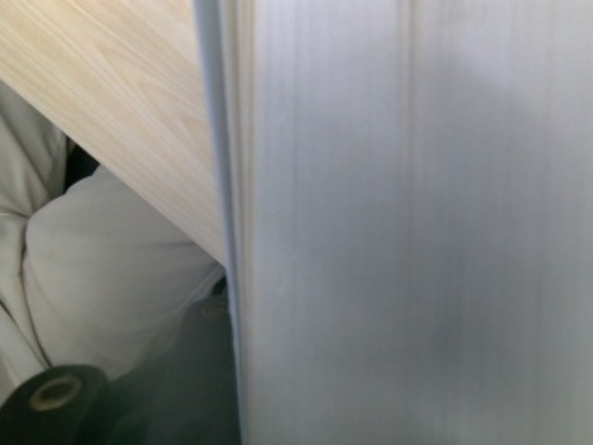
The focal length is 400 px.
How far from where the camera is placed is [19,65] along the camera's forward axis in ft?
1.074

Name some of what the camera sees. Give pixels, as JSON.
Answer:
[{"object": "white page block", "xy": [443, 230]}]

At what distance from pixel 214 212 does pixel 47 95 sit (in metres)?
0.161

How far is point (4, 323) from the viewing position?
40.5 centimetres

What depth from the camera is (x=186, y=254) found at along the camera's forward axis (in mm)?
406

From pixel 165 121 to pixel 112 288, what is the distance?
188 millimetres

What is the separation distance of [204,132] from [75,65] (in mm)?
115

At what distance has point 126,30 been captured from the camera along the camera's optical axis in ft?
1.025

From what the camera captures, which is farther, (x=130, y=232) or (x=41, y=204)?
(x=41, y=204)

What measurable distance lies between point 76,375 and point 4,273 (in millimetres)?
442

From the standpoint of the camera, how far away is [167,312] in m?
0.427

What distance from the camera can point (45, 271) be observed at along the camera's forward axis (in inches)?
16.35

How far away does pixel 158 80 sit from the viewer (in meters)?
0.314

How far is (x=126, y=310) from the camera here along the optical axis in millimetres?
414

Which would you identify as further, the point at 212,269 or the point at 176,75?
the point at 212,269

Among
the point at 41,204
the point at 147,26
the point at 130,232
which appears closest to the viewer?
the point at 147,26

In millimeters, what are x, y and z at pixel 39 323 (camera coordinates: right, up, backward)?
(-255, -101, -413)

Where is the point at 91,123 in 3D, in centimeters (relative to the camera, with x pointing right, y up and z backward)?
(-16.1, 7.8, -32.5)
